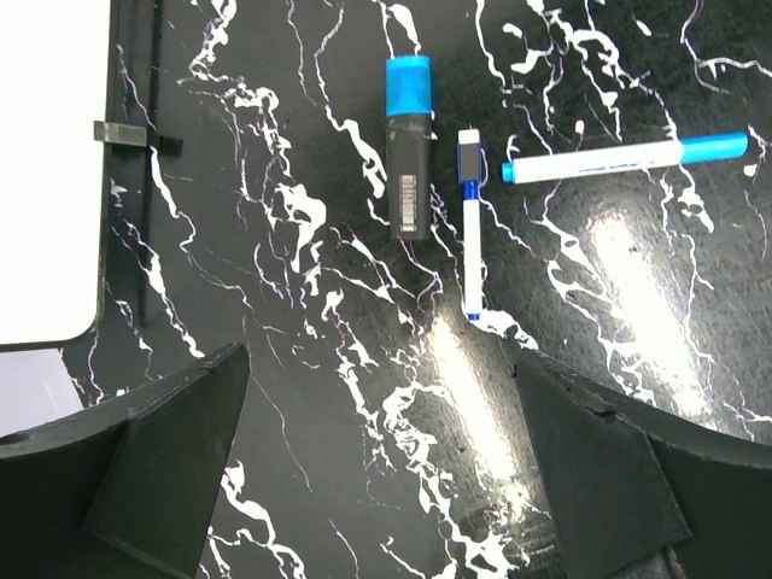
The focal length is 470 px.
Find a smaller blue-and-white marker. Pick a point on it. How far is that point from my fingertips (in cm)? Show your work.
Where the fingertips would meet: pixel (381, 355), depth ≈ 14.9 cm
Smaller blue-and-white marker: pixel (471, 157), depth ≈ 27.1 cm
Ahead = object depth - fingertip depth = 27.1 - 14.9 = 12.2 cm
Right of the fingertips ≈ 5.0 cm
Down from the fingertips ≈ -9.8 cm
Straight-line distance = √(ahead² + right² + down²) = √(12.2² + 5.0² + (-9.8)²) = 16.4 cm
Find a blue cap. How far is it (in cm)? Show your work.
Position in the image: (408, 72)
Edge pixels: (408, 57), (408, 113)
Span in the image = 113 - 57 = 56 px
Actual span ≈ 3.2 cm
Depth = focal length · actual span / span in the image = 470 · 3.2 / 56 = 26.9 cm
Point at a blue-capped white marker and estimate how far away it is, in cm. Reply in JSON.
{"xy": [666, 153], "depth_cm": 24.9}
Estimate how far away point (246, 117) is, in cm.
31.4
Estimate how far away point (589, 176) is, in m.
0.267
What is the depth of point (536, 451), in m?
0.131
